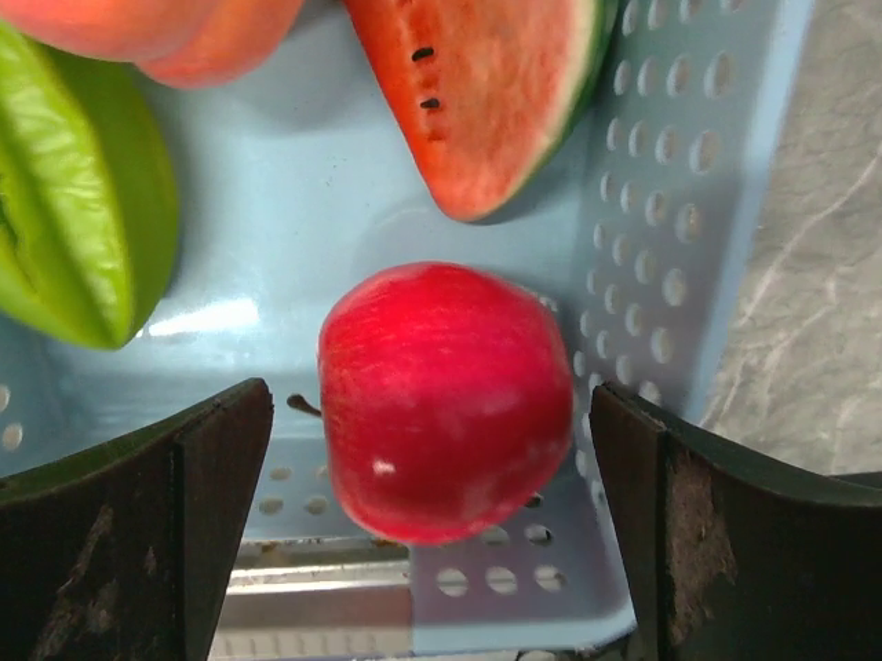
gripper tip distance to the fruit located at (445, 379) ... 17 mm
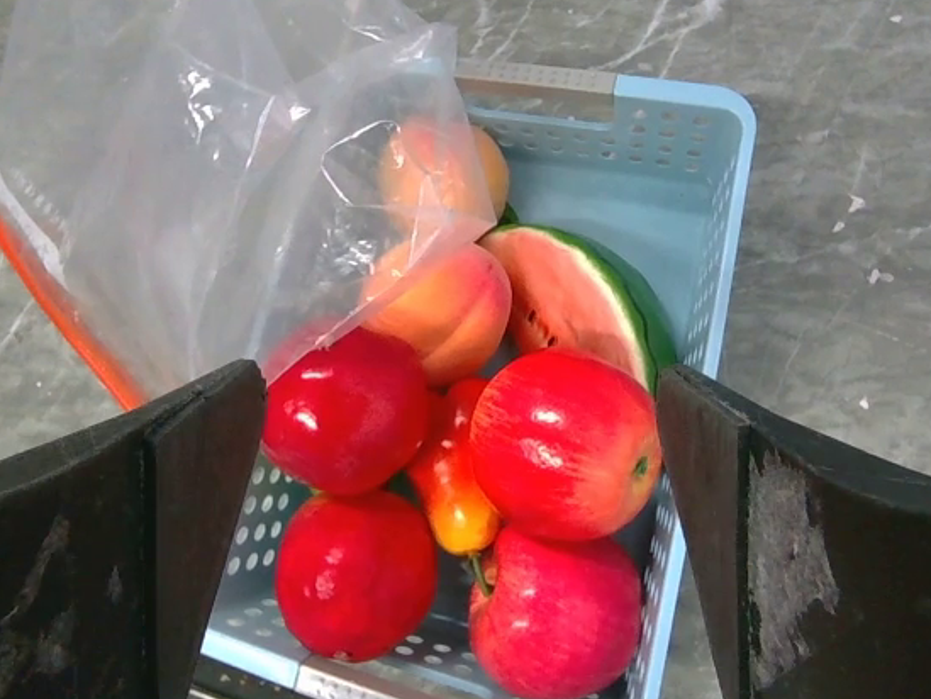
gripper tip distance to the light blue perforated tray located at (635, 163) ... 248 mm
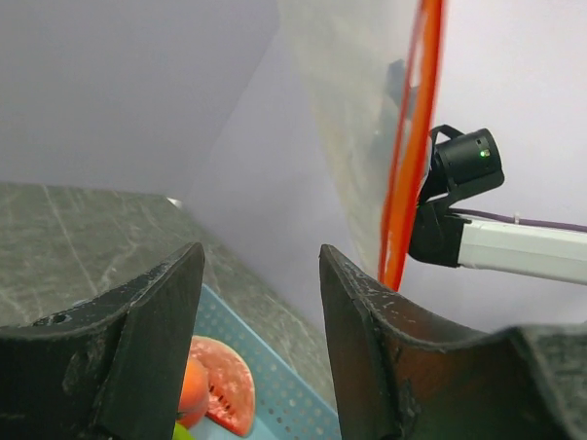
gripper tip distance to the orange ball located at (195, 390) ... 299 mm
